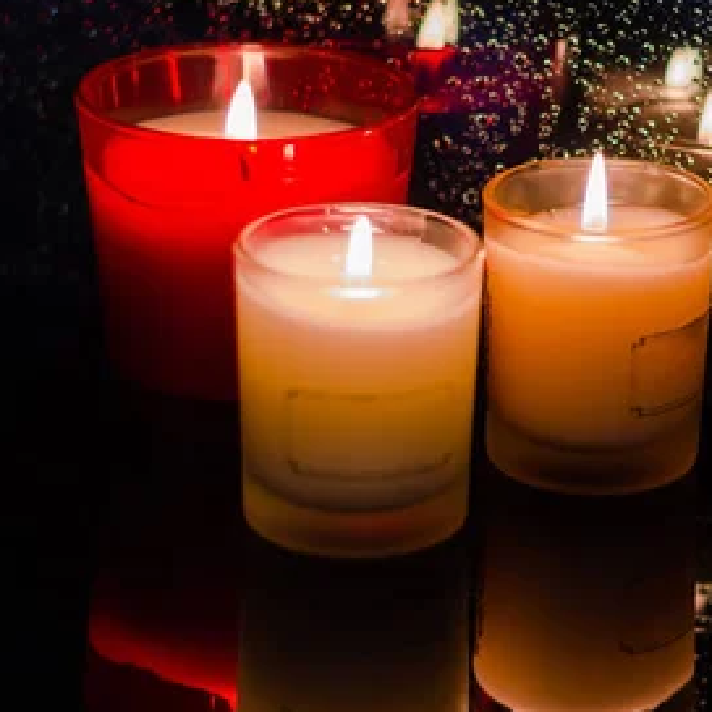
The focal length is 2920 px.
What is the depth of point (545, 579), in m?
0.617
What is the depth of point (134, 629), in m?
0.594
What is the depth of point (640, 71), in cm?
67.5
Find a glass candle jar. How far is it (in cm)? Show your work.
Pixel: (357, 375)
Endpoints: (354, 556), (359, 205)
Size in pixels = √((359 − 354)² + (556 − 205)²) = 351 px
True size ≈ 7.2 cm
Distance = focal length × true size / size in pixels = 2920 × 7.2 / 351 = 59.9 cm
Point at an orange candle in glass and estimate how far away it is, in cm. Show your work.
Pixel: (598, 323)
Endpoints: (590, 493), (603, 160)
Size in pixels = √((603 − 590)² + (493 − 160)²) = 333 px
True size ≈ 7.2 cm
Distance = focal length × true size / size in pixels = 2920 × 7.2 / 333 = 63.1 cm
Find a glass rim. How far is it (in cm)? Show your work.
Pixel: (242, 48)
Endpoints: (77, 85), (414, 92)
Size in pixels = √((414 − 77)² + (92 − 85)²) = 337 px
True size ≈ 7.7 cm
Distance = focal length × true size / size in pixels = 2920 × 7.7 / 337 = 66.7 cm
